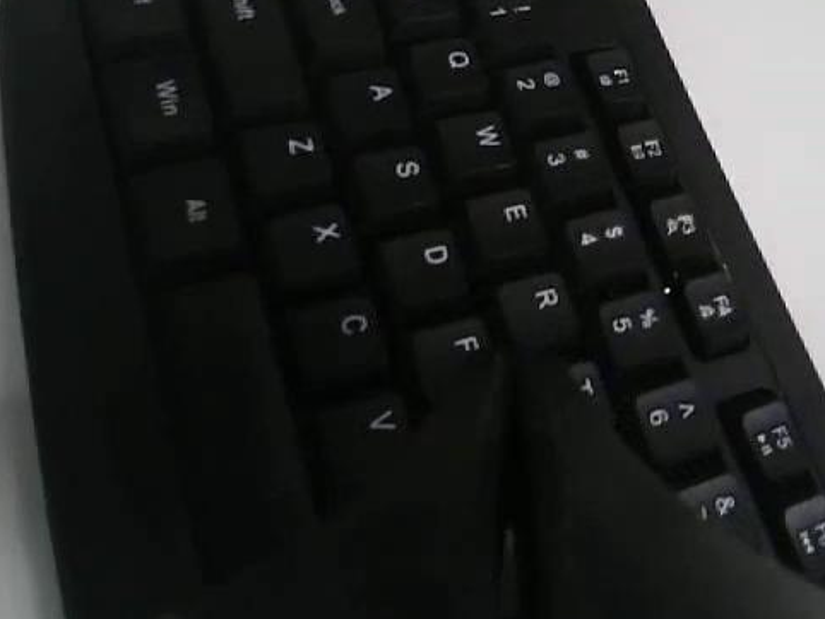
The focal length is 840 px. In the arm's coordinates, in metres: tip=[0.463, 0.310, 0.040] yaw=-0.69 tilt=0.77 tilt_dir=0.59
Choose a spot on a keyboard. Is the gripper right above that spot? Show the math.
Keyboard: at (296, 154)
Spot straight below the gripper: (456, 475)
Error right in the picture ≈ -0.033 m
Error up in the picture ≈ 0.059 m
Picture right, in the arm's axes = (cos(yaw), sin(yaw)) = (cos(-0.69), sin(-0.69)) = (0.771, -0.637)
Picture up, in the arm's axes = (-sin(yaw), cos(yaw)) = (0.637, 0.771)
Move = error right × picture right + error up × picture up = -0.033 × (0.771, -0.637) + 0.059 × (0.637, 0.771) = (0.012, 0.067) m
Target = tip + move = (0.463, 0.310) + (0.012, 0.067) = (0.475, 0.377) m
Distance to move = √(0.012² + 0.067²) = 0.068 m
Lined up (within 0.02 m)? 0.068 ≥ 0.02, so no
